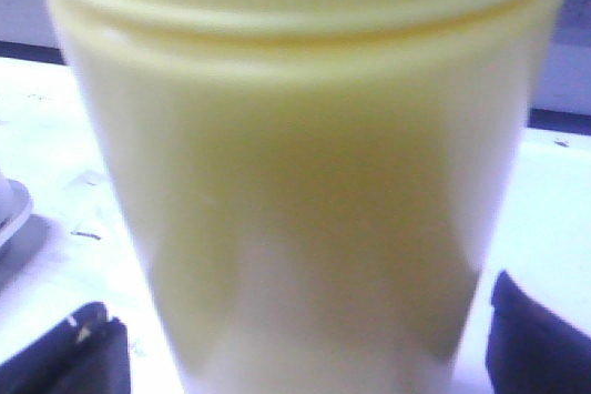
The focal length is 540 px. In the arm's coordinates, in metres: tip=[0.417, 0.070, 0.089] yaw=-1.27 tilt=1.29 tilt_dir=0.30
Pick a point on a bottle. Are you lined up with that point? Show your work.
Bottle: at (307, 100)
Where the gripper would land if lowered vertically: (306, 337)
Gap right in the picture ≈ 0.002 m
Gap up in the picture ≈ 0.002 m
Picture right, in the arm's axes = (cos(yaw), sin(yaw)) = (cos(-1.27), sin(-1.27)) = (0.296, -0.955)
Picture up, in the arm's axes = (-sin(yaw), cos(yaw)) = (0.955, 0.296)
Move = gap right · picture right + gap up · picture up = 0.002 · (0.296, -0.955) + 0.002 · (0.955, 0.296) = (0.003, -0.001) m
Goal = tip + move = (0.417, 0.070) + (0.003, -0.001) = (0.420, 0.069) m
Length of the move = √(0.003² + (-0.001)²) = 0.003 m
Lined up (within 0.02 m)? 0.003 < 0.02, so yes
